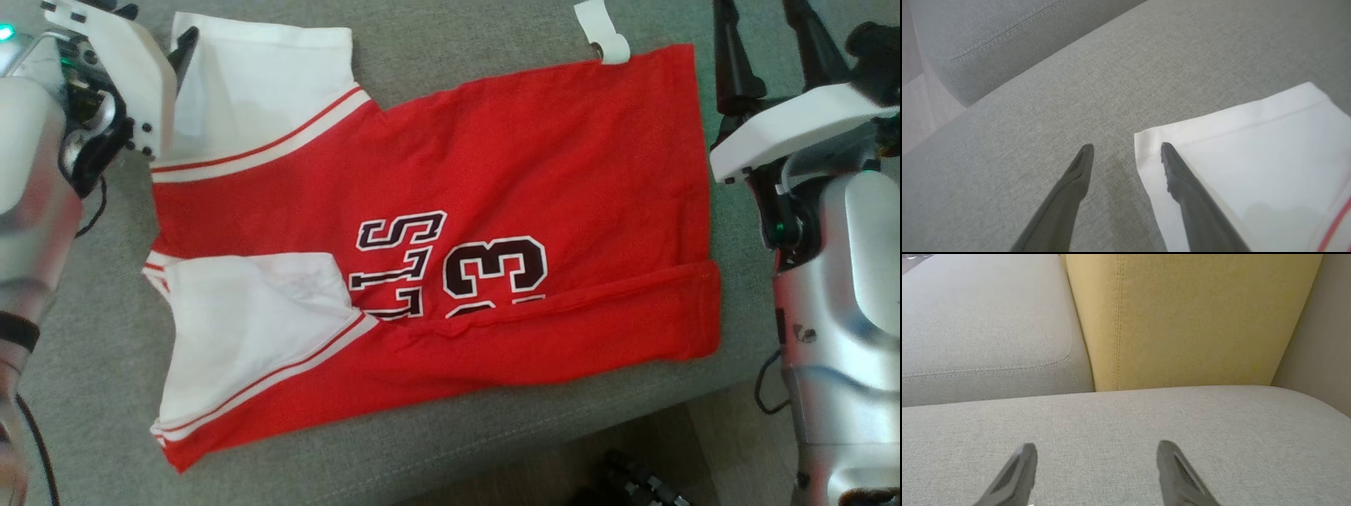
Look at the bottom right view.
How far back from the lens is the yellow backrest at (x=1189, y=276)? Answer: The yellow backrest at (x=1189, y=276) is at a depth of 41 centimetres.
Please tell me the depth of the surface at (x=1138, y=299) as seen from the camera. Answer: In this image, the depth of the surface at (x=1138, y=299) is roughly 42 centimetres.
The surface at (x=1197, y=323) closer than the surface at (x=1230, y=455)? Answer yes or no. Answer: no
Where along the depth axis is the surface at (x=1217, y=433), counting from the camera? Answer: From the lens, the surface at (x=1217, y=433) is about 31 centimetres away.
